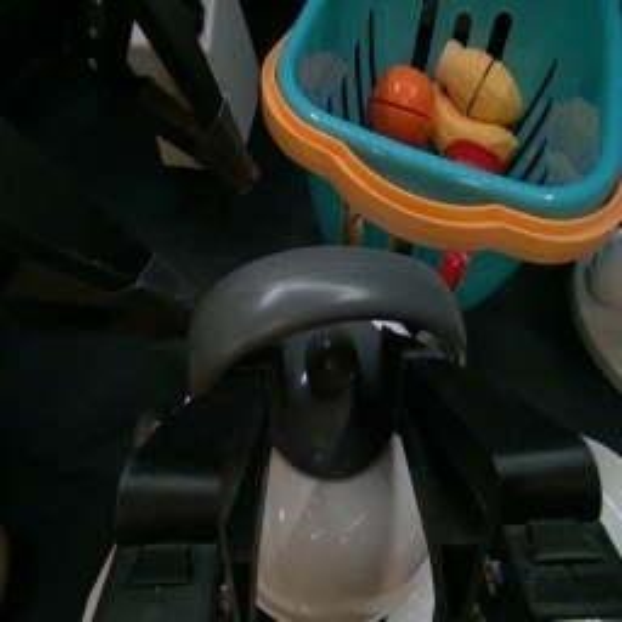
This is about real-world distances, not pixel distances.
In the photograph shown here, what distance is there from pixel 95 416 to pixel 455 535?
245mm

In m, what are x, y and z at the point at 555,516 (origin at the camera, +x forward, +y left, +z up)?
(0.072, -0.046, -0.029)

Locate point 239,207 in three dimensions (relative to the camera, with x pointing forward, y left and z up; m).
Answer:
(0.342, 0.066, 0.068)

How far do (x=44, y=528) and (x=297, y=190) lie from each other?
10.34 inches

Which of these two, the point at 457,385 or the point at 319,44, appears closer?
the point at 457,385

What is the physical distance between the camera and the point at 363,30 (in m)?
0.313

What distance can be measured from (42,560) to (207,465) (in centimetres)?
22.0

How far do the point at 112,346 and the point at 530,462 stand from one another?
0.286 m

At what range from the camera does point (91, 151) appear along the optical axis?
384 mm

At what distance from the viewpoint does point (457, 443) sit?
3.38 inches

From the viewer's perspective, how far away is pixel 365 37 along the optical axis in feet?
1.048

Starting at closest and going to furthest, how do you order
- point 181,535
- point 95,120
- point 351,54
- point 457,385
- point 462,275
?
point 181,535
point 457,385
point 462,275
point 351,54
point 95,120

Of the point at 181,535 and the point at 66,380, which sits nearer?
the point at 181,535

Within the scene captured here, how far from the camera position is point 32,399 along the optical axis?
10.55 inches

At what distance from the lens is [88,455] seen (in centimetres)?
24.9

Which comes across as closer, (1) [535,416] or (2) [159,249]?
(1) [535,416]

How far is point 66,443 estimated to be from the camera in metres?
0.253

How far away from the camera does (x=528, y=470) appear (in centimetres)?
7.2

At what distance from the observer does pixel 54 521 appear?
0.231 meters

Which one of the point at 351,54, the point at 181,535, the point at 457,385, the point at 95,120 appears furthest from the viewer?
the point at 95,120

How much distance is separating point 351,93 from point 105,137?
0.260m

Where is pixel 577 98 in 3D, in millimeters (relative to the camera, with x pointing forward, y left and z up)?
(242, -169, 101)

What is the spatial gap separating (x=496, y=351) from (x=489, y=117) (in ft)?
0.495
